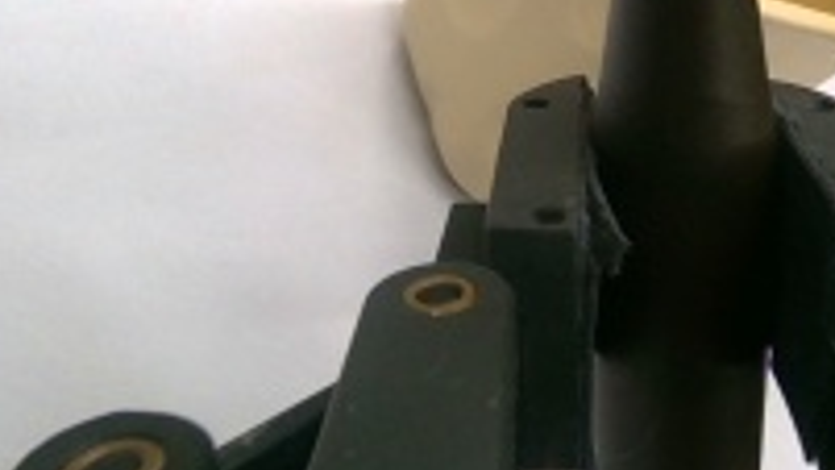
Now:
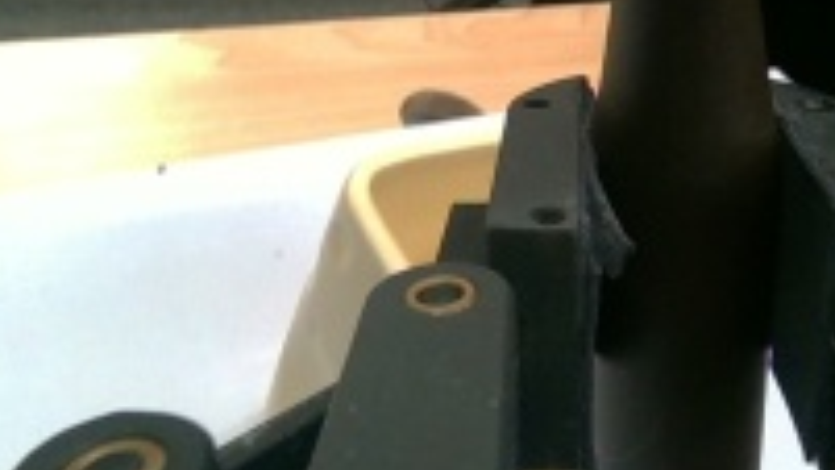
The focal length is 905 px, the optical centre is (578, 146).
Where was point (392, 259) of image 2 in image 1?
out of view
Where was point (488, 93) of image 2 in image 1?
out of view
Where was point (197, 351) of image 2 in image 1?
out of view
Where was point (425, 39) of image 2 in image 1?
out of view
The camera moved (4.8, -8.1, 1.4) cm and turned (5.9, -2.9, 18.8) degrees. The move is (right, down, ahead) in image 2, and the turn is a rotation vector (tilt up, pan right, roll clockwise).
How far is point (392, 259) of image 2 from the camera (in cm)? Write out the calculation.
Match in image 1: out of view, so can't triangulate
Depth ≈ 20.2 cm
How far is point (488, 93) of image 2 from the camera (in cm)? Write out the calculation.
Match in image 1: out of view, so can't triangulate
Depth ≈ 48.6 cm
